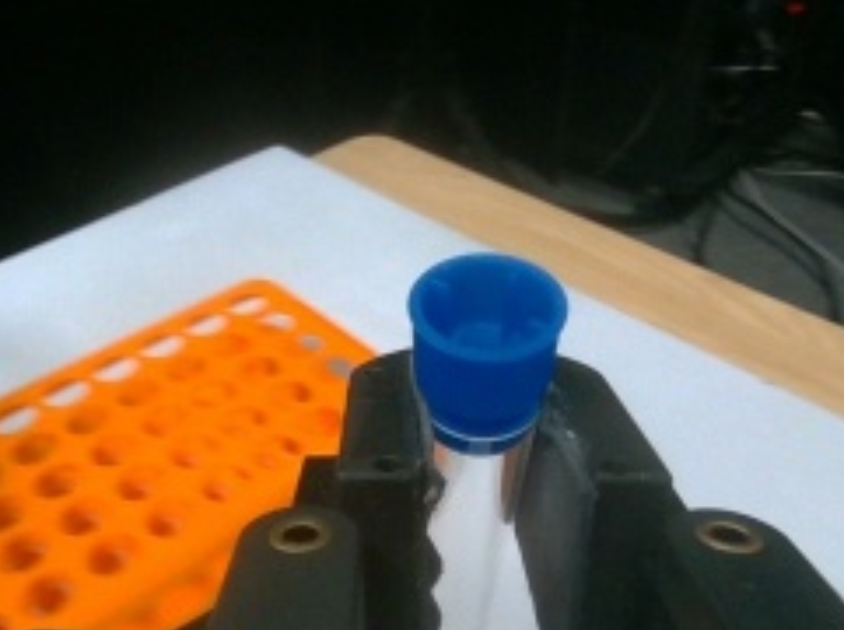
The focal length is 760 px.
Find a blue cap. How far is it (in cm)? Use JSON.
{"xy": [485, 302], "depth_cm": 7.4}
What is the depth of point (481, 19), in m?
1.455
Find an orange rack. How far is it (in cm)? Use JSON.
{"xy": [54, 516], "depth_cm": 26.7}
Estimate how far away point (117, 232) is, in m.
0.510
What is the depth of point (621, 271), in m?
0.484
